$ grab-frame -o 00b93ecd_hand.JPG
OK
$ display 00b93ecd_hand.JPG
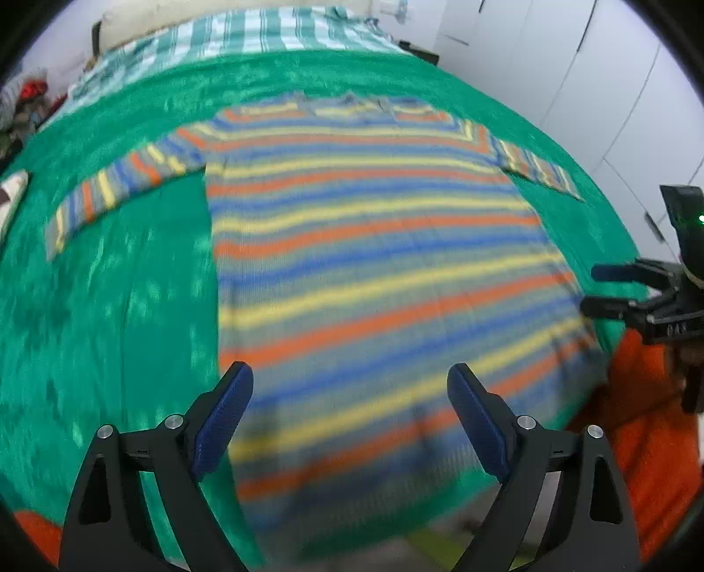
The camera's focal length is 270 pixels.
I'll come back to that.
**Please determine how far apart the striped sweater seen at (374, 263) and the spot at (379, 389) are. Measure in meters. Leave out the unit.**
0.098

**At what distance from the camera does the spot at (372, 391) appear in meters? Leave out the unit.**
0.168

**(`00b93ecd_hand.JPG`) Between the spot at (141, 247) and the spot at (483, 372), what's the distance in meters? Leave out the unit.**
0.311

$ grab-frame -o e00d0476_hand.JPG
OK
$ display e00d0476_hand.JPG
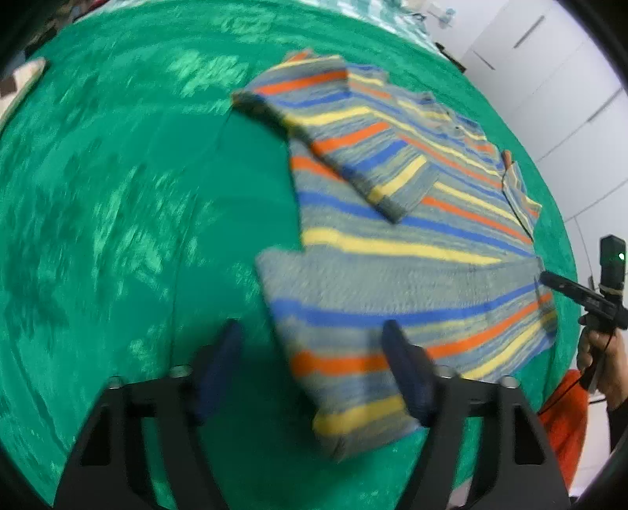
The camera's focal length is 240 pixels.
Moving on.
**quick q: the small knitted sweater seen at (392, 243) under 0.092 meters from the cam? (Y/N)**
N

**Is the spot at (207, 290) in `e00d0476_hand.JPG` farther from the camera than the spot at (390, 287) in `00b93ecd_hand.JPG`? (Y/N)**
N

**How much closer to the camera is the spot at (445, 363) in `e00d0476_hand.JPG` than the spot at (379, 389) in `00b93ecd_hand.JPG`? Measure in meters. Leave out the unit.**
0.037

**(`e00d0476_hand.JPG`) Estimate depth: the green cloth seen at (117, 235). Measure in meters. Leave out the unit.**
0.102

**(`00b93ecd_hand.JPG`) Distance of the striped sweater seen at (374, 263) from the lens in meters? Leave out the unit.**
0.216

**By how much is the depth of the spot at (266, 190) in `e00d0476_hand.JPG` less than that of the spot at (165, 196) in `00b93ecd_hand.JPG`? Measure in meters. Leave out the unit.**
0.077

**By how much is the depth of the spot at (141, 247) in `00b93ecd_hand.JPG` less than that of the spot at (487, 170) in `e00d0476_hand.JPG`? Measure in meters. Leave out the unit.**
0.087

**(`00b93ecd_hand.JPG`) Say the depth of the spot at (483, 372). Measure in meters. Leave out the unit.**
0.186

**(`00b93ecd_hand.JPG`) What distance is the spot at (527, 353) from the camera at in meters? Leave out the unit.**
0.202

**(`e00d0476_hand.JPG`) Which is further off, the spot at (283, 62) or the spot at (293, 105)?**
spot at (283, 62)

